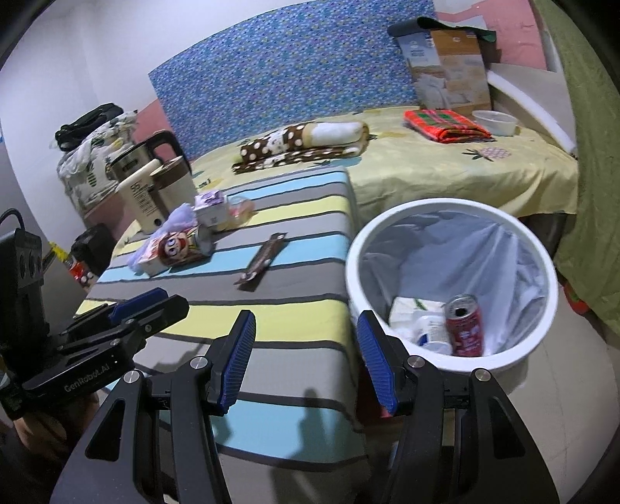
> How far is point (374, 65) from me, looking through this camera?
about 40.6 inches
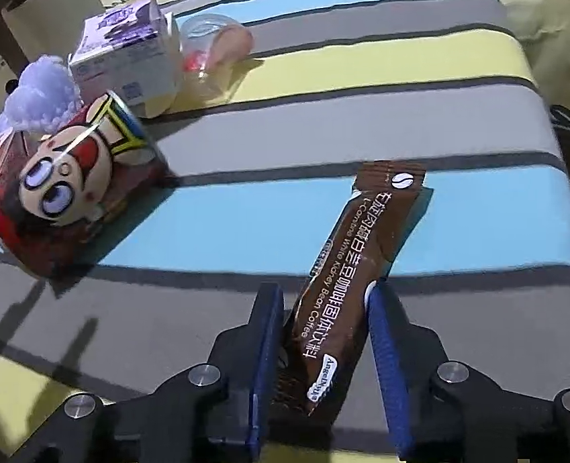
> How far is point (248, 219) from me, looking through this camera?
about 6.6 inches
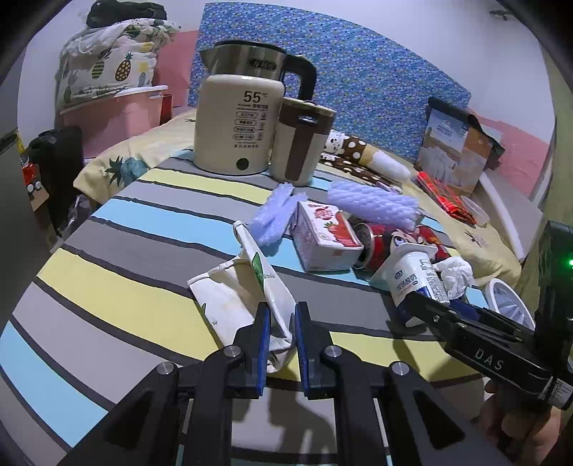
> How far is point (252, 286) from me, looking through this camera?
about 5.5 inches
